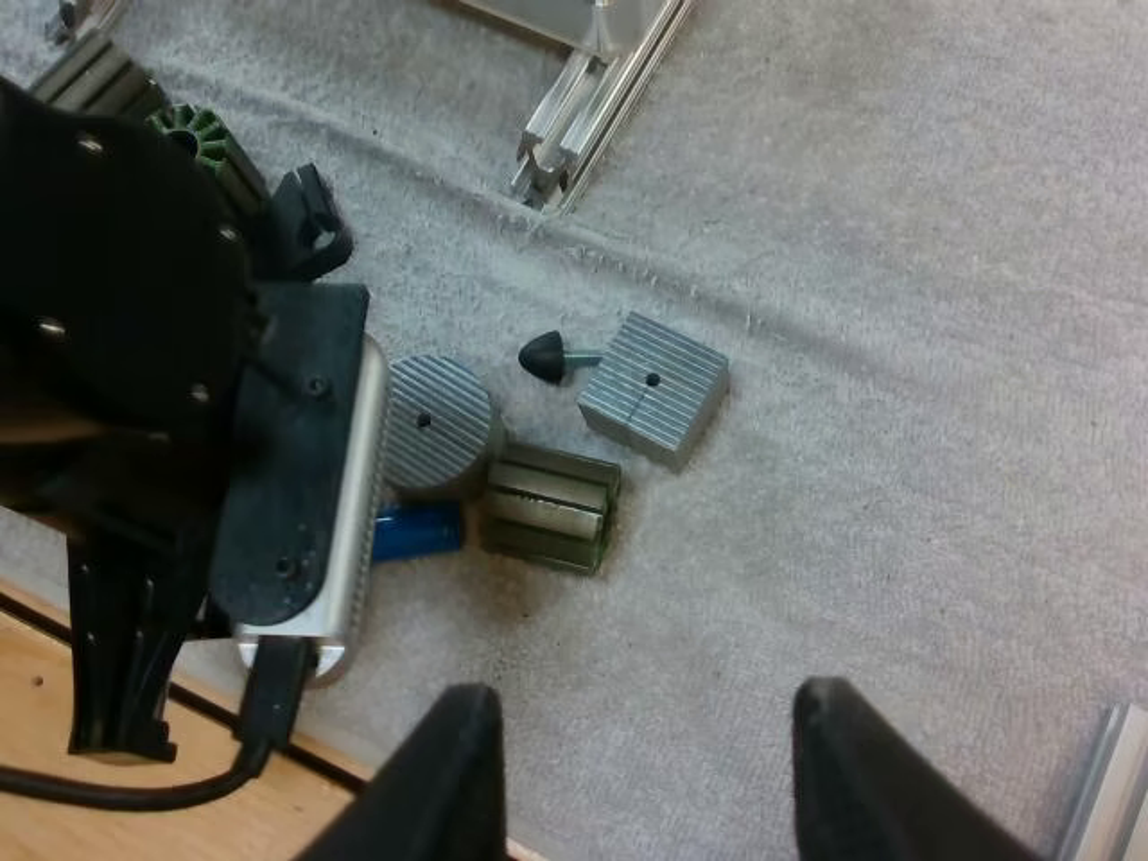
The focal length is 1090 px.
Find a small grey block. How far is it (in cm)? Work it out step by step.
Pixel: (659, 384)
Opposite edges: (627, 446), (683, 335)
Size in pixels = √((683 - 627)² + (446 - 335)²) = 124 px
Actual size ≈ 4.3 cm
Depth = focal length × actual size / size in pixels = 1090 × 4.3 / 124 = 37.8 cm
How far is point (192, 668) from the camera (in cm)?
39.1
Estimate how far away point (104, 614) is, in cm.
25.6
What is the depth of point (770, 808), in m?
0.360
